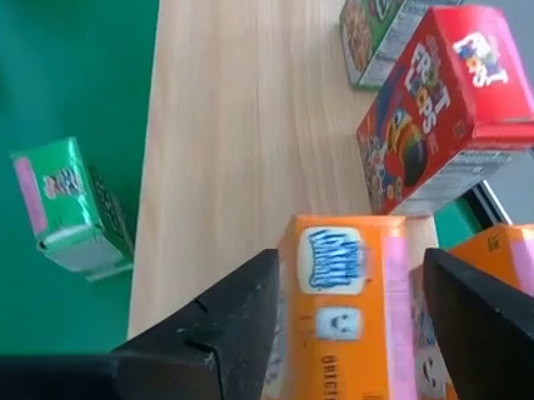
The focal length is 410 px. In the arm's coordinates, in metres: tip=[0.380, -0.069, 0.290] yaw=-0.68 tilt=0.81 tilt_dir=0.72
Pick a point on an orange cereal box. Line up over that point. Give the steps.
Orange cereal box: at (343, 316)
Where the gripper would land: (343, 287)
Error right in the image ≈ 0.000 m
Error up in the image ≈ -0.009 m
Image right, in the arm's axes = (cos(yaw), sin(yaw)) = (cos(-0.68), sin(-0.68)) = (0.778, -0.629)
Image up, in the arm's axes = (-sin(yaw), cos(yaw)) = (0.629, 0.778)
Move = error right × image right + error up × image up = 0.000 × (0.778, -0.629) + (-0.009) × (0.629, 0.778) = (-0.006, -0.007) m
Target = tip + move = (0.380, -0.069) + (-0.006, -0.007) = (0.374, -0.076) m
Length of the move = √((-0.006)² + (-0.007)²) = 0.009 m
Lined up already (within 0.02 m)? 0.009 < 0.02, so yes
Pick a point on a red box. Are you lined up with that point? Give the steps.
Red box: at (450, 98)
Where the gripper would land: (343, 287)
Error right in the image ≈ 0.054 m
Error up in the image ≈ 0.092 m
Image right, in the arm's axes = (cos(yaw), sin(yaw)) = (cos(-0.68), sin(-0.68)) = (0.778, -0.629)
Image up, in the arm's axes = (-sin(yaw), cos(yaw)) = (0.629, 0.778)
Move = error right × image right + error up × image up = 0.054 × (0.778, -0.629) + 0.092 × (0.629, 0.778) = (0.100, 0.038) m
Target = tip + move = (0.380, -0.069) + (0.100, 0.038) = (0.480, -0.031) m
Length of the move = √(0.100² + 0.038²) = 0.107 m
Lined up (within 0.02 m)? 0.107 ≥ 0.02, so no
